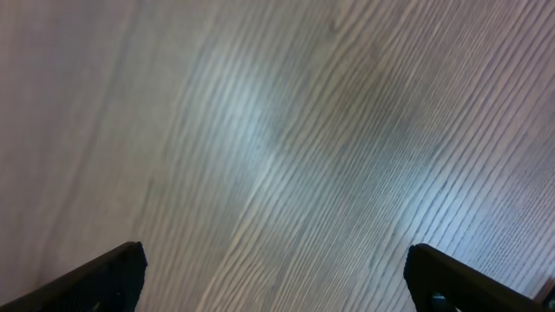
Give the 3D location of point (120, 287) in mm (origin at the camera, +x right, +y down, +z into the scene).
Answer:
(-45, 38, 81)

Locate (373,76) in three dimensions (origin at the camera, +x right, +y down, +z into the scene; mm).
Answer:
(107, -85, 305)

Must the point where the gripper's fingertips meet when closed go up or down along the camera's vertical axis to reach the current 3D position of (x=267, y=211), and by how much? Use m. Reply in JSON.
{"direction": "down", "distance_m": 0.034}

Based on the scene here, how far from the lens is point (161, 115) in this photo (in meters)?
0.330

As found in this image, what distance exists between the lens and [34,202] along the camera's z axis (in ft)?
1.193

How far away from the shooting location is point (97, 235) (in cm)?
36.5

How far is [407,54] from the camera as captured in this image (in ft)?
0.980

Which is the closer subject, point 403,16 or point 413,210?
point 403,16

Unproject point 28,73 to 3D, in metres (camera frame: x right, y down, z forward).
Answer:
(-0.296, -0.098, 0.334)

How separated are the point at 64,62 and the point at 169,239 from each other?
247 mm

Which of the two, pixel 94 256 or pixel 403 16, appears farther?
pixel 94 256

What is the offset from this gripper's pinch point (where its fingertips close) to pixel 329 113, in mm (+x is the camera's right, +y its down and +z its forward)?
(62, -82, 221)

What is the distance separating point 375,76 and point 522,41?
0.494 ft

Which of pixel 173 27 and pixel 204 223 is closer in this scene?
pixel 173 27

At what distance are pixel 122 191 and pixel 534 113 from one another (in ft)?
1.578

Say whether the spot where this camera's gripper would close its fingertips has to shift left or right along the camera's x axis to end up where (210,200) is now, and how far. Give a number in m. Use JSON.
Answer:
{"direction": "left", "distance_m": 0.079}

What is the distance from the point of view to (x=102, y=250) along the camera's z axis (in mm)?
369

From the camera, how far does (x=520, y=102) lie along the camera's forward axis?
298 millimetres

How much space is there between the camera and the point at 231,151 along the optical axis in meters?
0.331

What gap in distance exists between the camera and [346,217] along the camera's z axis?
335mm

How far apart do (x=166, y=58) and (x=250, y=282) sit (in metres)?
0.290

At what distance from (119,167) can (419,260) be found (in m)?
0.351

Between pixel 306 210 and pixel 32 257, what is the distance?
0.377 m

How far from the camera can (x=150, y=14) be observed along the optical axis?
1.022ft

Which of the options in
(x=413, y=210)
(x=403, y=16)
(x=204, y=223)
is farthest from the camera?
(x=204, y=223)

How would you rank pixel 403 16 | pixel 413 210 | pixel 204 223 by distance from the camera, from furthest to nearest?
pixel 204 223
pixel 413 210
pixel 403 16

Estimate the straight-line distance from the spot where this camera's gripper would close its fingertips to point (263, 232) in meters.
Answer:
0.259
